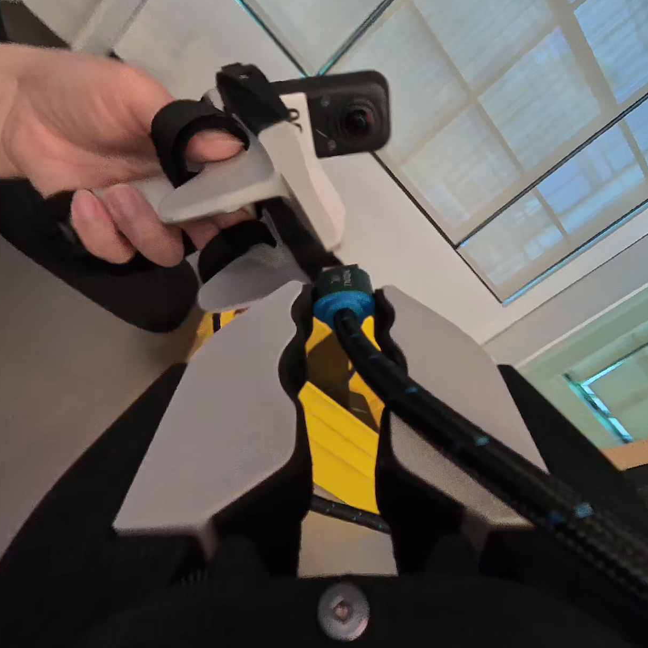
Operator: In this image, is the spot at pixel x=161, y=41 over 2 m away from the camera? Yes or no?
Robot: Yes
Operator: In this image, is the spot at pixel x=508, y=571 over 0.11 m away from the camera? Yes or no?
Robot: No
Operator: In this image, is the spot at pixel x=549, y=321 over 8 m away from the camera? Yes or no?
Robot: No
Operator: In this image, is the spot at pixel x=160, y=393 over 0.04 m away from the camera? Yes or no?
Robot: Yes
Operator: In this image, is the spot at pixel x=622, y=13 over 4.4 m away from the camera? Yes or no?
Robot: No
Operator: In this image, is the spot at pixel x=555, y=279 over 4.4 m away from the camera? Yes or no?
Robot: No
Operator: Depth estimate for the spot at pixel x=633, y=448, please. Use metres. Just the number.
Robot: 0.44
